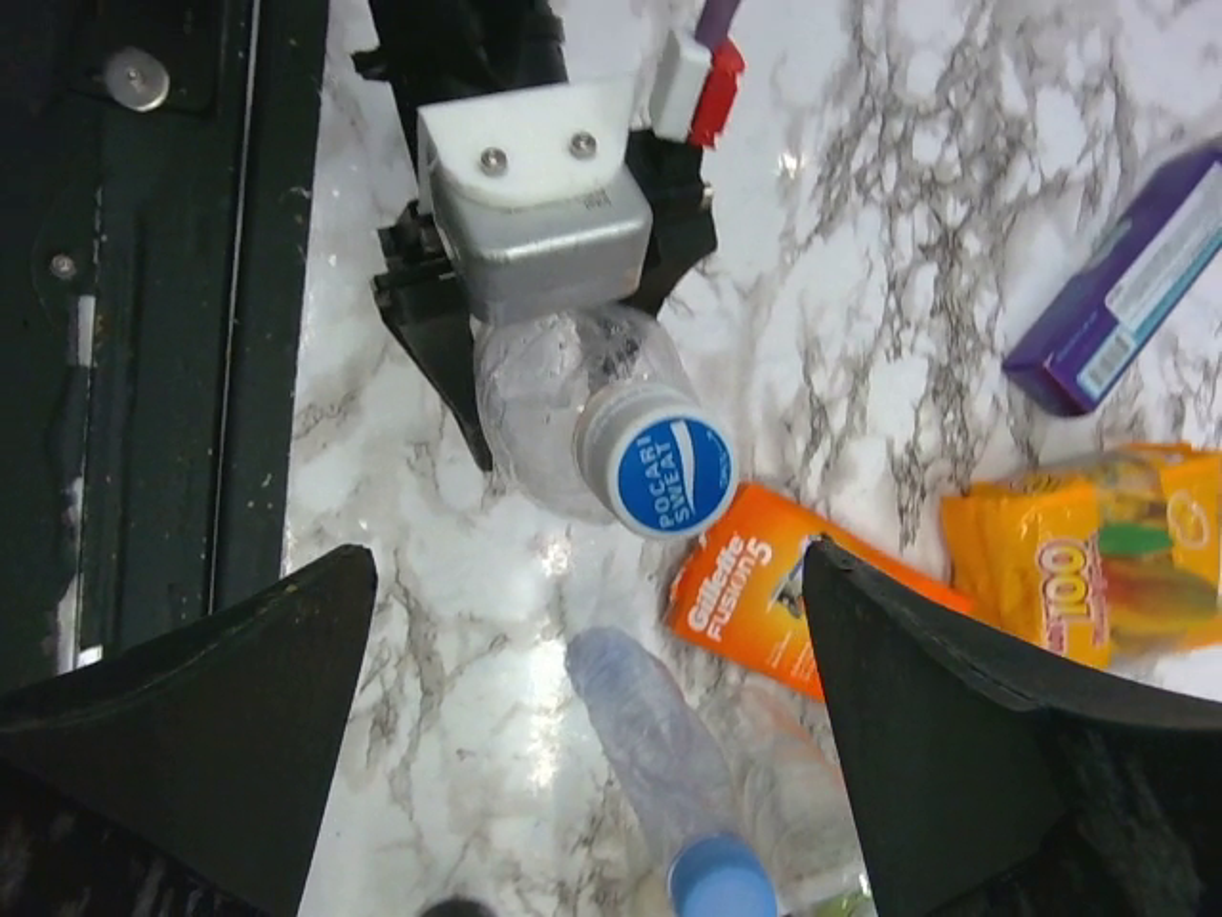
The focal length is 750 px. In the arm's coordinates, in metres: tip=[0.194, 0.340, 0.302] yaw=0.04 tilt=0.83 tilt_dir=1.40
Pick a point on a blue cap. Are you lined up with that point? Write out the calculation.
Blue cap: at (718, 879)
Where the gripper would land if lowered straight down: (495, 467)
Error right in the image ≈ 0.053 m
Error up in the image ≈ -0.119 m
Image right, in the arm's axes = (cos(yaw), sin(yaw)) = (cos(0.04), sin(0.04)) = (0.999, 0.040)
Image up, in the arm's axes = (-sin(yaw), cos(yaw)) = (-0.040, 0.999)
Move = error right × image right + error up × image up = 0.053 × (0.999, 0.040) + (-0.119) × (-0.040, 0.999) = (0.058, -0.117) m
New position = tip + move = (0.194, 0.340) + (0.058, -0.117) = (0.252, 0.223) m
Length of the move = √(0.058² + (-0.117)²) = 0.131 m
Lined up (within 0.02 m)? 0.131 ≥ 0.02, so no
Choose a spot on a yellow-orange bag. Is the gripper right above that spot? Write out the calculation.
Yellow-orange bag: at (1089, 558)
Where the gripper would land if lowered straight down: (495, 467)
Error right in the image ≈ 0.335 m
Error up in the image ≈ -0.058 m
Image right, in the arm's axes = (cos(yaw), sin(yaw)) = (cos(0.04), sin(0.04)) = (0.999, 0.040)
Image up, in the arm's axes = (-sin(yaw), cos(yaw)) = (-0.040, 0.999)
Move = error right × image right + error up × image up = 0.335 × (0.999, 0.040) + (-0.058) × (-0.040, 0.999) = (0.337, -0.045) m
New position = tip + move = (0.194, 0.340) + (0.337, -0.045) = (0.531, 0.295) m
Length of the move = √(0.337² + (-0.045)²) = 0.340 m
Lined up (within 0.02 m)? 0.340 ≥ 0.02, so no
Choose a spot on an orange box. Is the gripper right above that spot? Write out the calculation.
Orange box: at (736, 593)
Where the gripper would land if lowered straight down: (495, 467)
Error right in the image ≈ 0.136 m
Error up in the image ≈ -0.077 m
Image right, in the arm's axes = (cos(yaw), sin(yaw)) = (cos(0.04), sin(0.04)) = (0.999, 0.040)
Image up, in the arm's axes = (-sin(yaw), cos(yaw)) = (-0.040, 0.999)
Move = error right × image right + error up × image up = 0.136 × (0.999, 0.040) + (-0.077) × (-0.040, 0.999) = (0.139, -0.071) m
New position = tip + move = (0.194, 0.340) + (0.139, -0.071) = (0.333, 0.269) m
Length of the move = √(0.139² + (-0.071)²) = 0.156 m
Lined up (within 0.02 m)? 0.156 ≥ 0.02, so no
